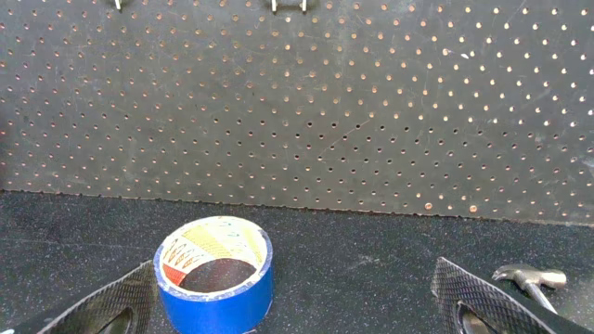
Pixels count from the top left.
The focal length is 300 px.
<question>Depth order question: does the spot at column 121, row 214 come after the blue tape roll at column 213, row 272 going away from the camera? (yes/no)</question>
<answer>yes</answer>
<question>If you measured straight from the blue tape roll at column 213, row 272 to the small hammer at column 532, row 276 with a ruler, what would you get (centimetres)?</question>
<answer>Somewhere around 28.7 cm.</answer>
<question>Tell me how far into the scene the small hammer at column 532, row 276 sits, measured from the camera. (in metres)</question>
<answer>Estimated at 0.268 m.</answer>
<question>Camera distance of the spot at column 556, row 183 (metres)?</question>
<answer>The camera is 0.328 m from the spot at column 556, row 183.</answer>
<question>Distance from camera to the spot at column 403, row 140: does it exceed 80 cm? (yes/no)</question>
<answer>no</answer>
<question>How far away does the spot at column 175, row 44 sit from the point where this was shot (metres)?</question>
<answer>I'd say 0.304 m.</answer>
